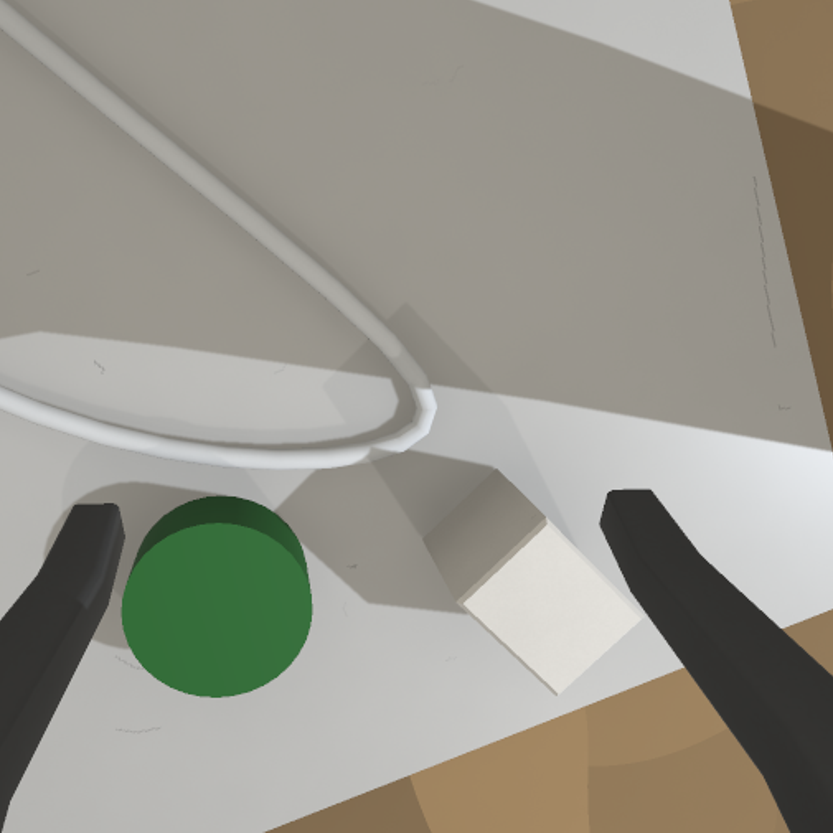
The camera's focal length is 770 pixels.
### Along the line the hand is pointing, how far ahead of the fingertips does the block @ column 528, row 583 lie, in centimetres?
3.2

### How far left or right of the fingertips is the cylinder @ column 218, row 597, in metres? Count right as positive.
-0.034

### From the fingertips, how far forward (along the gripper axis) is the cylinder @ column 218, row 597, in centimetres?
4.3

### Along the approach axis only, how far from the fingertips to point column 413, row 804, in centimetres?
3.3

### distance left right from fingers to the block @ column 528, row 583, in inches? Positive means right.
+1.8

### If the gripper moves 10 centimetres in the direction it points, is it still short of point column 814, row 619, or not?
No.

